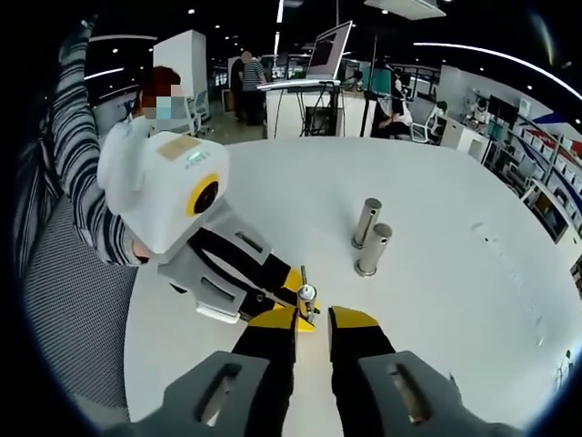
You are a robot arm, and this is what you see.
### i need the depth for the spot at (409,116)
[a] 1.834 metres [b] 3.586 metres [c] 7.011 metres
[a] 1.834 metres

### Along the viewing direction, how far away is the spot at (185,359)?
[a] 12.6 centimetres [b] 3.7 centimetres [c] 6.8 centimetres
[a] 12.6 centimetres

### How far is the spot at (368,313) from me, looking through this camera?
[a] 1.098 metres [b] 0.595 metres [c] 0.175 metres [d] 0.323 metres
[c] 0.175 metres

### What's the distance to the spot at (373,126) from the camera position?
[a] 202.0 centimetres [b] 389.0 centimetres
[a] 202.0 centimetres

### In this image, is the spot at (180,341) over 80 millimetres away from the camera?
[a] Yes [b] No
[a] Yes

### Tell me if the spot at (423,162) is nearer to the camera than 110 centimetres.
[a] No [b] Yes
[b] Yes

